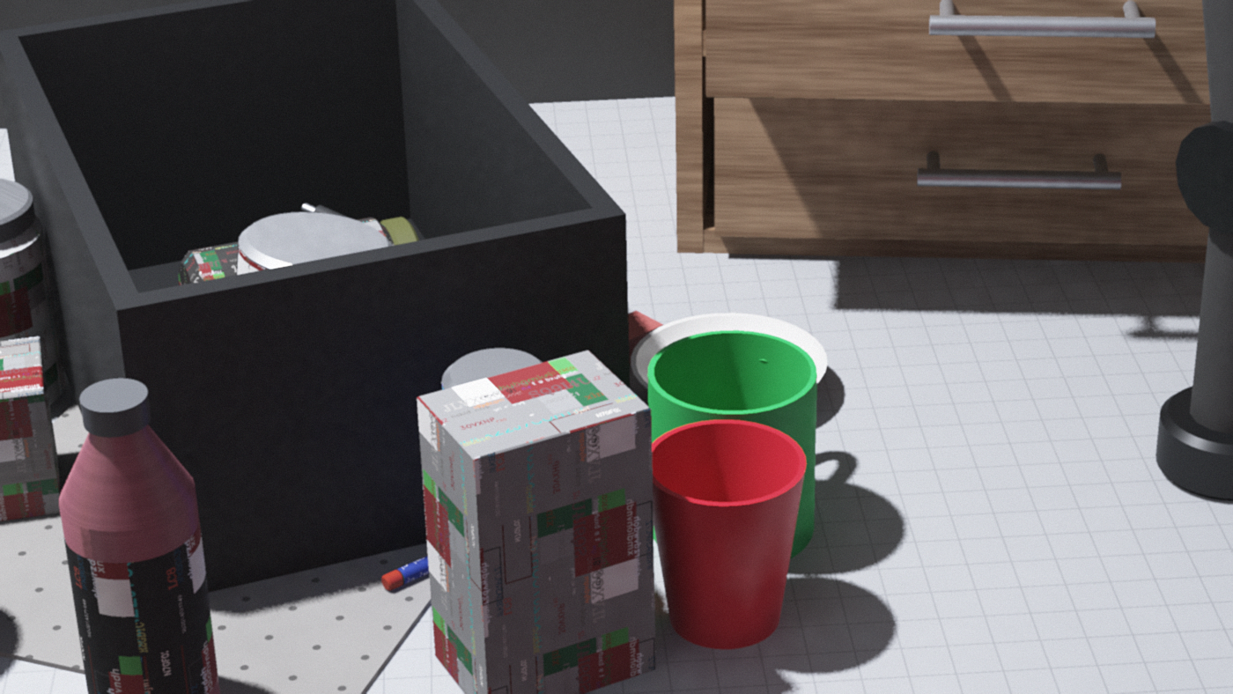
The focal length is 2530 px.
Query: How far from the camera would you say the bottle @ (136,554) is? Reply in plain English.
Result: About 114 cm.
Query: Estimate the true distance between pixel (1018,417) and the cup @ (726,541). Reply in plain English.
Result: About 29 cm, straight-line.
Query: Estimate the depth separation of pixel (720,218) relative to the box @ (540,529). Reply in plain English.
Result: About 43 cm.
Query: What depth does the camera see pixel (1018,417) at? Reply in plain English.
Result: Its depth is about 144 cm.
